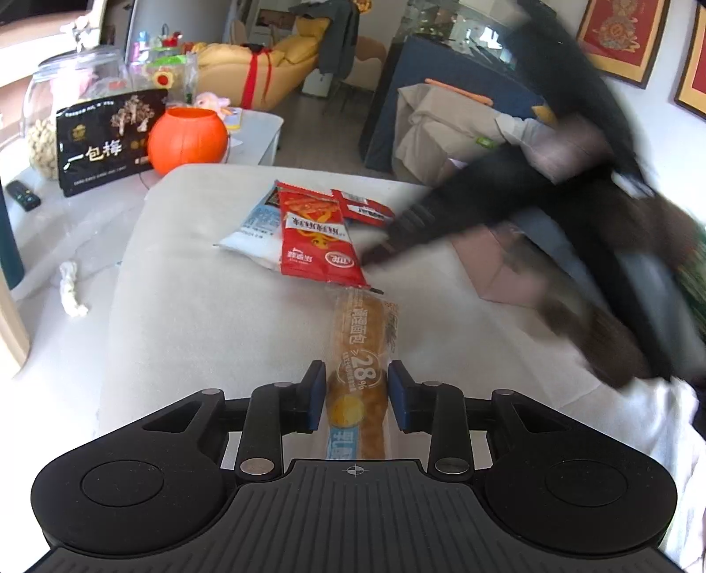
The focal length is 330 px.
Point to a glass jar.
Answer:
[67,89]

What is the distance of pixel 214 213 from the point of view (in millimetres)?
279

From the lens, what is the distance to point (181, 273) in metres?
0.21

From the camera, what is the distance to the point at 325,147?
210.3cm

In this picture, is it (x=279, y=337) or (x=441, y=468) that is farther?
(x=279, y=337)

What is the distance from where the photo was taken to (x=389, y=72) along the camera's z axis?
1669 mm

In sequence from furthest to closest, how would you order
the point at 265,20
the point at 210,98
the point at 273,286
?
the point at 265,20 → the point at 210,98 → the point at 273,286

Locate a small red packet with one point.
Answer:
(364, 206)

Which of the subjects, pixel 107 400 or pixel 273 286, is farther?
pixel 273 286

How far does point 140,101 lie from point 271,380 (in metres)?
0.60

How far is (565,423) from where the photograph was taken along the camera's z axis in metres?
0.07

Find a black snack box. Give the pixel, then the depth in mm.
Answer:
(105,135), 420 mm

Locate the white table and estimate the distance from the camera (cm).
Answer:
(197, 317), 19.2 cm

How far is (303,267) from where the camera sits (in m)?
0.22

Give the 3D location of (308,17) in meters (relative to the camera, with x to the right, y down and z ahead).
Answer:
(-0.261, -1.552, 1.386)

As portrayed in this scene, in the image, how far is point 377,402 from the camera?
0.13 meters

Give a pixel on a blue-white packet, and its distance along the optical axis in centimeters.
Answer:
(257, 228), 24.8 centimeters

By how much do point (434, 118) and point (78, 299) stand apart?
1.70m

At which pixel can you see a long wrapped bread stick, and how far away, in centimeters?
(359, 352), 14.1 centimeters

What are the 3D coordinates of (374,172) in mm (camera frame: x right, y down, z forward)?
(125, -736, 1962)

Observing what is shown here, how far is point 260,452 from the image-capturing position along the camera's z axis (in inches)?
2.56

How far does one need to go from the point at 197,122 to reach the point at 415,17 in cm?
175.1

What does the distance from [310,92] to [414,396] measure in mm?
4108
